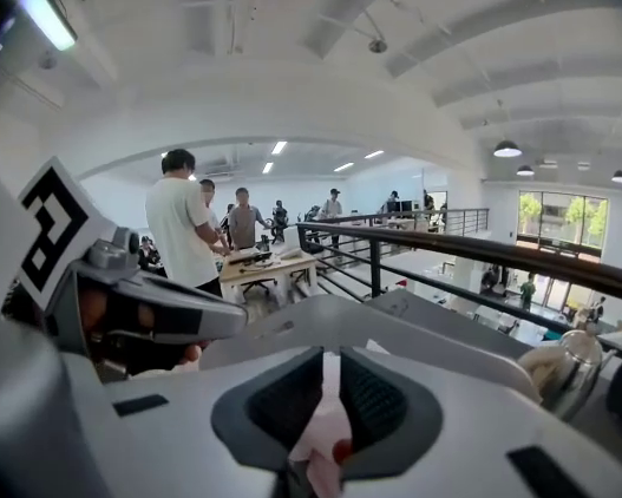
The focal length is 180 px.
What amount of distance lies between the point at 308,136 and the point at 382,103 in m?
1.66

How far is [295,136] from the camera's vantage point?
2088mm

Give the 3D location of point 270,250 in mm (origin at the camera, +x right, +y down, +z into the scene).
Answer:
(-450, 19, 1987)

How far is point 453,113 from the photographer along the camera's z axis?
115.87 inches

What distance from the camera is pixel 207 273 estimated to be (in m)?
1.15

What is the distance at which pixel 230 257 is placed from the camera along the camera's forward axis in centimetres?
188.2

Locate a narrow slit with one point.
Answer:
(329,359)

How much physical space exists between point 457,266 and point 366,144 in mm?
5927

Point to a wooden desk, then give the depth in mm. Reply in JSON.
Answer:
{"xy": [254, 270], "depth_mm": 1364}

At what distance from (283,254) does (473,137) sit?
632.2 centimetres

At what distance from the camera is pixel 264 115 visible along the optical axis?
1902 millimetres

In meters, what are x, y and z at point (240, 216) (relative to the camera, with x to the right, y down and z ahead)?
(-0.989, -0.453, 2.419)

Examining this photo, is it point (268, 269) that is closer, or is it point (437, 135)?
point (268, 269)

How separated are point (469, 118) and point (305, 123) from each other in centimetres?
451.0

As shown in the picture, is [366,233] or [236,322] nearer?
[236,322]

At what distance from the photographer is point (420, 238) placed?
0.72 metres

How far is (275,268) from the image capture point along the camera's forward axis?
1.38m

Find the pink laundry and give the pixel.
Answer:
(325, 441)

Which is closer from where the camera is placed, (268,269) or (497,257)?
(497,257)

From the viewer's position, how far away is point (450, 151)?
331.8cm
